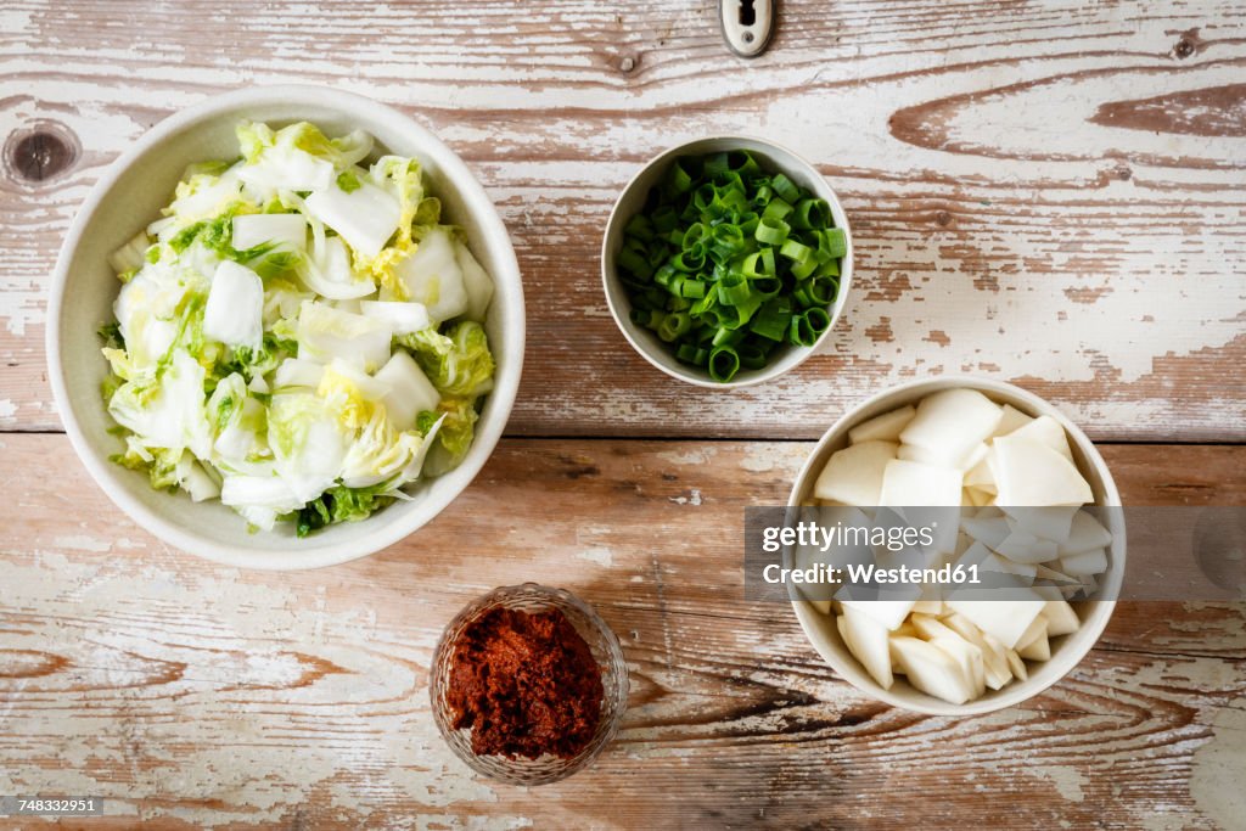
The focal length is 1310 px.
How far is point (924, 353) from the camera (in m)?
0.718
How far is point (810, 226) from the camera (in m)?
0.669
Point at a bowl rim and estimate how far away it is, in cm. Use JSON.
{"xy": [381, 525], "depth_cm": 62.9}
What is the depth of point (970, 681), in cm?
64.5
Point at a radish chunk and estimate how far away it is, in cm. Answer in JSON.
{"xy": [952, 424], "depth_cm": 65.5}
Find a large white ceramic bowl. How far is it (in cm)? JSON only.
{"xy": [100, 292], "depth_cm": 64.0}
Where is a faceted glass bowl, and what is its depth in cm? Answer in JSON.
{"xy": [599, 647], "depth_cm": 69.9}
